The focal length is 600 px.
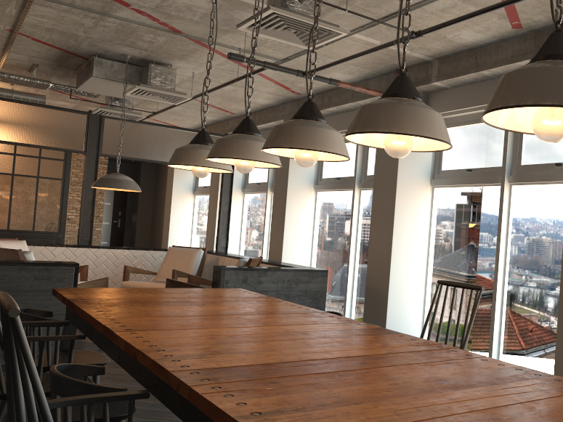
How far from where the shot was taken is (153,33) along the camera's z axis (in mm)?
6710

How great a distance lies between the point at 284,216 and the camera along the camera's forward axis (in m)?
9.02

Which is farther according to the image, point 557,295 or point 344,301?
point 344,301

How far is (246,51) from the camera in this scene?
684cm

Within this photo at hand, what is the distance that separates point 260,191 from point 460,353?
8.82 meters

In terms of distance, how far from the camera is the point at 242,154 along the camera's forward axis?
3.05 metres

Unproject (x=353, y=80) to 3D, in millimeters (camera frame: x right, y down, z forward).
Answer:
(855, -1587, 7445)

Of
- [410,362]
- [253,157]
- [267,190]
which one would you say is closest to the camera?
[410,362]

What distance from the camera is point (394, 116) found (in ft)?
6.08

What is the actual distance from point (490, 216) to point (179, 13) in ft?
11.3

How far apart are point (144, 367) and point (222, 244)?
27.4ft

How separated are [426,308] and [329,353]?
4602mm

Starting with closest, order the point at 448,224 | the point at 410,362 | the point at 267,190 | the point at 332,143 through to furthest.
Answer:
the point at 410,362, the point at 332,143, the point at 448,224, the point at 267,190

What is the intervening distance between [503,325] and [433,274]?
48.2 inches

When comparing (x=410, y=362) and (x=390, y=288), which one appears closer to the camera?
(x=410, y=362)

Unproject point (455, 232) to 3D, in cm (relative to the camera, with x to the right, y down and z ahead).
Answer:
(183, 22, 629)

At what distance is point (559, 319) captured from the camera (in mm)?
4274

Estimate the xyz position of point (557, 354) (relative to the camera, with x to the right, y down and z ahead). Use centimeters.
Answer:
(207, 111, 425)

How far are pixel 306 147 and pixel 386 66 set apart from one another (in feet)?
14.9

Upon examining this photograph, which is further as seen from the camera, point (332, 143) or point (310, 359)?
point (332, 143)

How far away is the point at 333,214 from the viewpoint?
8759mm

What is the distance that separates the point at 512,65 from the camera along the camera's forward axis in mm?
5167

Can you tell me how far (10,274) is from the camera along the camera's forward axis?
18.5ft
